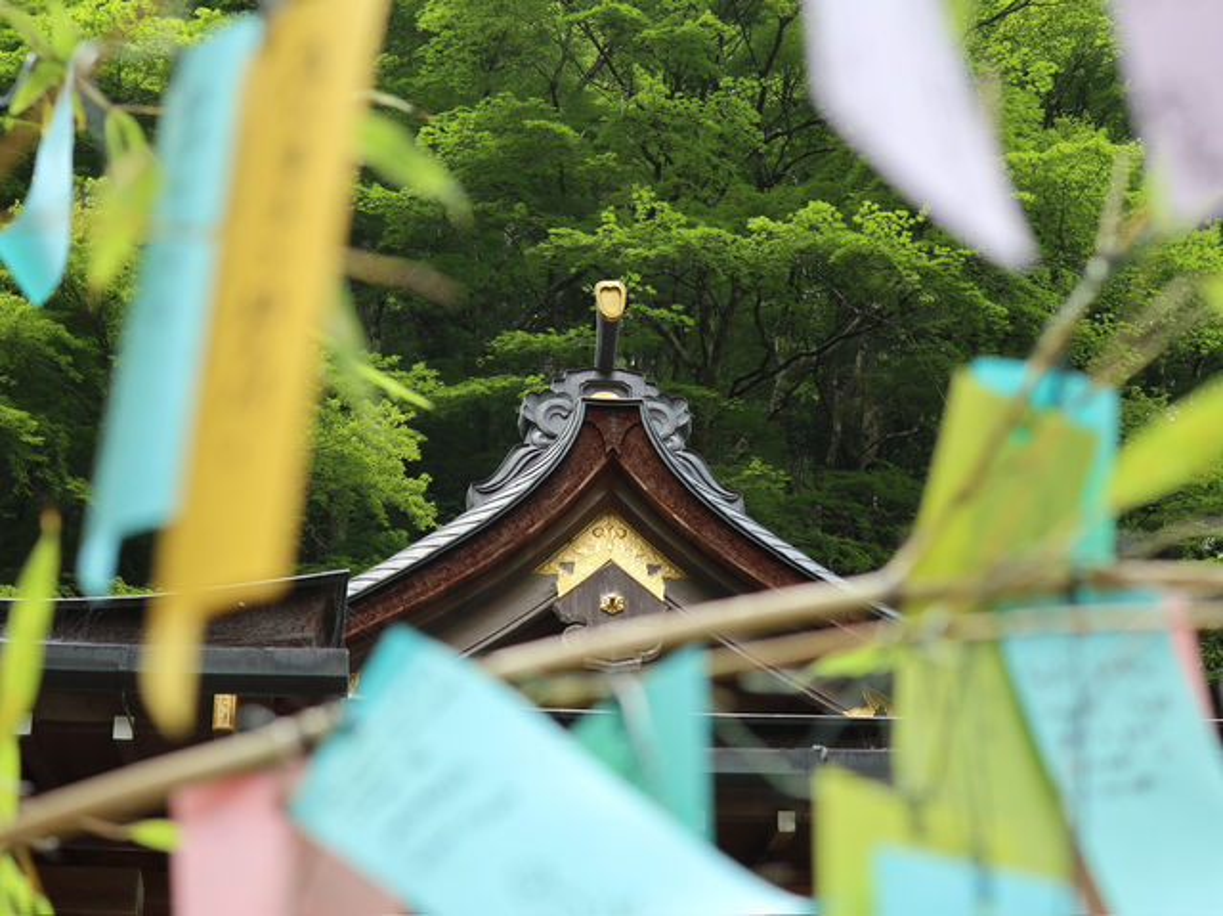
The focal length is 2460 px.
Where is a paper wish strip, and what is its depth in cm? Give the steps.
Position in the image: (169, 305)
Opposite edges: (106, 591), (226, 29)
Size in pixels = sqrt((226 - 106)**2 + (591 - 29)**2) = 575 px
Real size ~ 29.2 cm
Distance = focal length * real size / size in pixels = 2460 * 29.2 / 575 = 124.9 cm
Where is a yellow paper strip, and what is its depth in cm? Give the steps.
Position in the image: (971, 681)
Opposite edges: (979, 857), (998, 394)
Size in pixels = sqrt((998 - 979)**2 + (857 - 394)**2) = 463 px
Real size ~ 24.3 cm
Distance = focal length * real size / size in pixels = 2460 * 24.3 / 463 = 129.1 cm
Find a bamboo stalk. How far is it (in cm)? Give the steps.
Position in the image: (698, 626)
Opposite edges: (484, 664), (897, 584)
Size in pixels = sqrt((897 - 484)**2 + (664 - 584)**2) = 421 px
Real size ~ 21.5 cm
Distance = focal length * real size / size in pixels = 2460 * 21.5 / 421 = 125.6 cm
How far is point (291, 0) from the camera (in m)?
1.251
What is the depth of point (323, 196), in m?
1.230
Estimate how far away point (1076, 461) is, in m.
1.279
